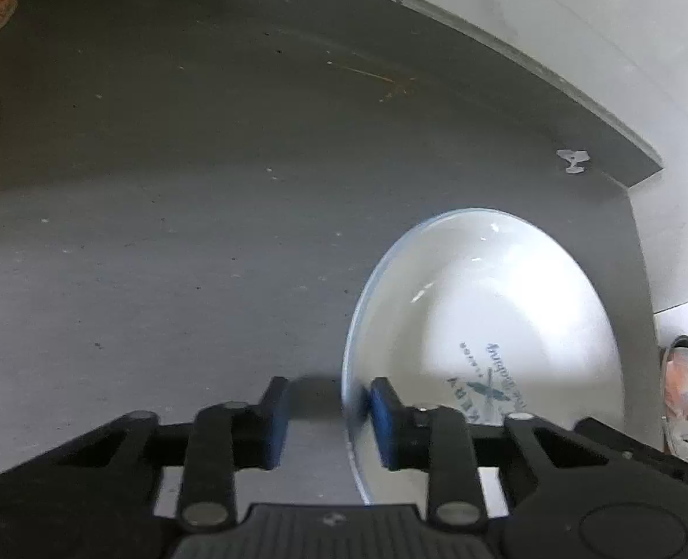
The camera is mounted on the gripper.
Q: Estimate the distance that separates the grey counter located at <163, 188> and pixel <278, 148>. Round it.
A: 6 centimetres.
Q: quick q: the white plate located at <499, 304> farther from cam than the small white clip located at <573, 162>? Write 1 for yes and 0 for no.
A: 0
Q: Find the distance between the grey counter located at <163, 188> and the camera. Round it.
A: 18 centimetres.
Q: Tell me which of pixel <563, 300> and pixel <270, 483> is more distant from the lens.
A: Pixel <563, 300>.
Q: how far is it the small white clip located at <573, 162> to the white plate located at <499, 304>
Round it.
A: 17 centimetres.
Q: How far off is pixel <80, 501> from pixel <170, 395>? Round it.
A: 10 centimetres.
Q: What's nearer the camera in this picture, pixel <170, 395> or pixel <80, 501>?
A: Pixel <80, 501>.
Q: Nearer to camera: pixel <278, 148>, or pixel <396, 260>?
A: Pixel <396, 260>.
